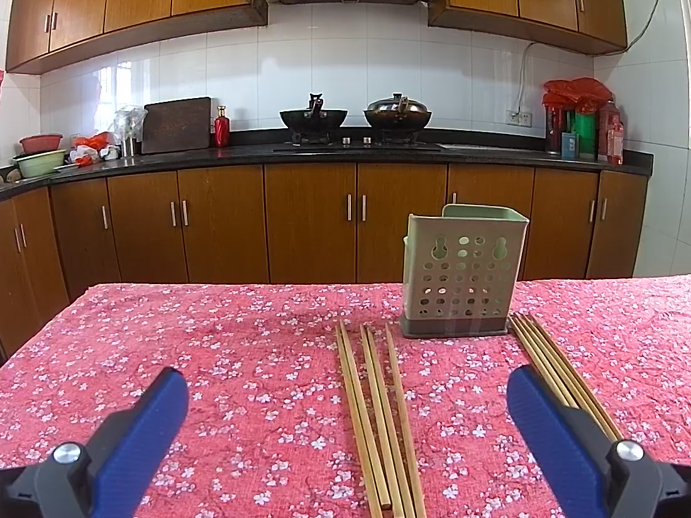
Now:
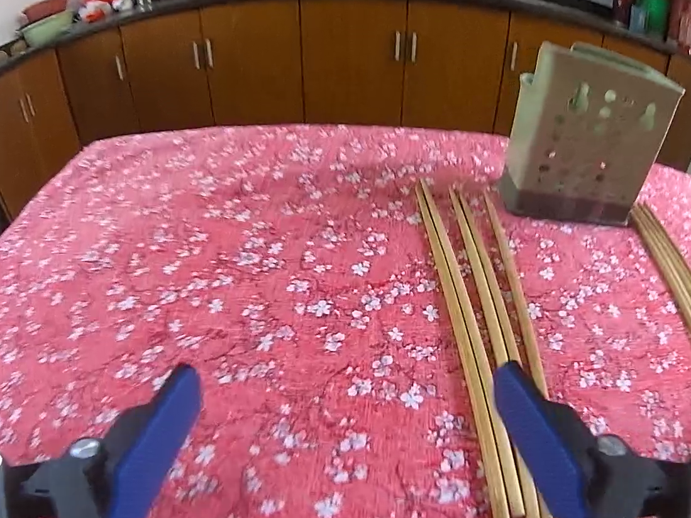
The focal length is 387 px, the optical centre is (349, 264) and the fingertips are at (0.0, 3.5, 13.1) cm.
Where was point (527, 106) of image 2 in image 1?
[408, 260]
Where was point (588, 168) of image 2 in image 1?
[460, 295]
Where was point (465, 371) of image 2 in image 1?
[354, 430]
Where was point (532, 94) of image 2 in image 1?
[409, 251]
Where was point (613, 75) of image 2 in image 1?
[464, 223]
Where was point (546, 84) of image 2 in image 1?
[414, 242]
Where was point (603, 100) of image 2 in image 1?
[459, 244]
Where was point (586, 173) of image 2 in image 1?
[459, 300]
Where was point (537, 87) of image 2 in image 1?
[411, 245]
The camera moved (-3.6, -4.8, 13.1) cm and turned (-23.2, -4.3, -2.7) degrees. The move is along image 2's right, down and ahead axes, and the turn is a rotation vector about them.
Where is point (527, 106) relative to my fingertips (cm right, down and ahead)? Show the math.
In image 1: (408, 260)
Lens distortion: too large to triangulate
Depth by eye ≈ 25.4 cm
Right of the camera ≈ 13.6 cm
Down from the camera ≈ -12.0 cm
Offset = (right, down, depth) − fingertips = (13.6, -12.0, 25.4) − (0.0, 3.5, 13.1) = (13.6, -15.5, 12.3) cm
Between the fingers? no
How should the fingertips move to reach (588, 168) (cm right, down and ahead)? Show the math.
In image 1: (460, 295)
Lens distortion: too large to triangulate
Depth by eye ≈ 26.2 cm
Right of the camera ≈ 19.3 cm
Down from the camera ≈ -7.8 cm
Offset = (right, down, depth) − fingertips = (19.3, -7.8, 26.2) − (0.0, 3.5, 13.1) = (19.3, -11.3, 13.1) cm
Between the fingers? no
